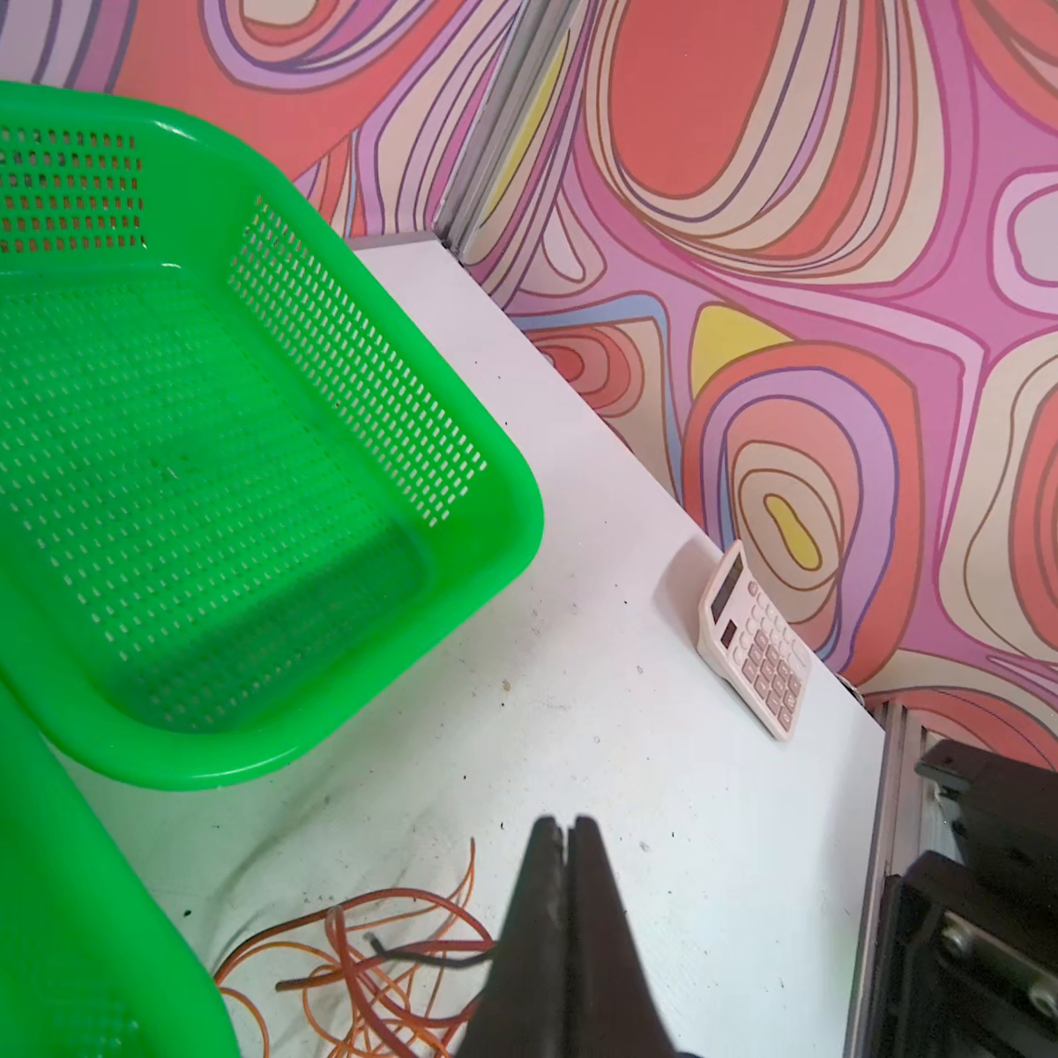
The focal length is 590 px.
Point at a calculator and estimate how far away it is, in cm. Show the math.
Pixel: (750, 644)
Edges: (710, 582), (797, 718)
Span in the image = sqrt((797 - 710)^2 + (718 - 582)^2) = 161 px
Real span: about 14.4 cm
Depth = focal length * real span / span in the image = 590 * 14.4 / 161 = 52.8 cm
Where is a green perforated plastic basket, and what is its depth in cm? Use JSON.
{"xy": [210, 497], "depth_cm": 36.3}
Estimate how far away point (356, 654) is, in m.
0.278
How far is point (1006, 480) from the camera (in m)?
0.534
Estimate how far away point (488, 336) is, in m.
0.628
